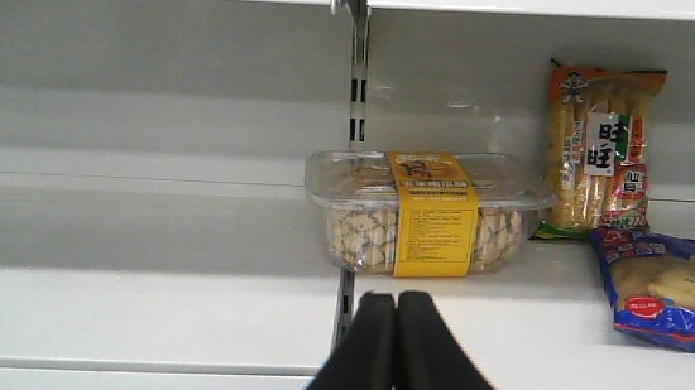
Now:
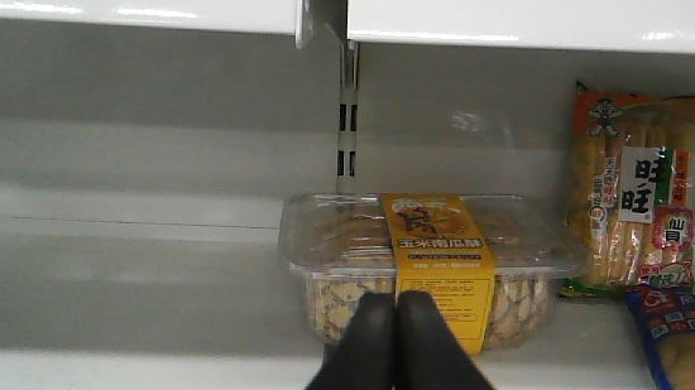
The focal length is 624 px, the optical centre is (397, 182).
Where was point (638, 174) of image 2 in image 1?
[601, 136]
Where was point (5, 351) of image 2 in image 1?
[84, 270]
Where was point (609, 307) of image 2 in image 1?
[576, 246]
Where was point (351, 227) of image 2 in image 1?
[362, 174]
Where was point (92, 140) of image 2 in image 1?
[142, 109]
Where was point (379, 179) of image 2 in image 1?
[385, 143]
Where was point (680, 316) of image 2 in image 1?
[630, 246]
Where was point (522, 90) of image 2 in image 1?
[505, 66]
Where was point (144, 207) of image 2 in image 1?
[185, 167]
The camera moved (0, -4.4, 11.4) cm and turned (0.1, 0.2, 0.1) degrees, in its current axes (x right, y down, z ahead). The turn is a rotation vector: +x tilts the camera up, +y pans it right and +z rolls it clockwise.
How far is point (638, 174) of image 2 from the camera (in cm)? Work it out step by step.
Match in image 1: (601, 136)
Lens distortion: small
Without the rotation = (601, 136) rotated by (-0.1, -0.2, -0.1) degrees = (598, 137)
Shift in x = 598 - 638 = -40 px
Pixels from centre = 598 - 397 = 201 px
Depth = (focal length · move right - pixels from centre · move ahead) / shift = (624 · 0 - 201 · 11.4) / (-40) = (0 - 2291.4) / (-40) = -2291.4 / (-40) = 57.3 cm
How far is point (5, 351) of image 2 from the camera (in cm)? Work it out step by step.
Match in image 1: (84, 270)
Lens distortion: small
Without the rotation = (84, 270) rotated by (-0.1, -0.2, -0.1) degrees = (81, 272)
Shift in y = 272 - 351 = -79 px
Pixels from centre = 272 - 182 = 90 px
Depth = (focal length · move down - pixels from centre · move ahead) / shift = (624 · (-4.4) - 90 · 11.4) / (-79) = (-2745.6 - 1026) / (-79) = -3771.6 / (-79) = 47.7 cm
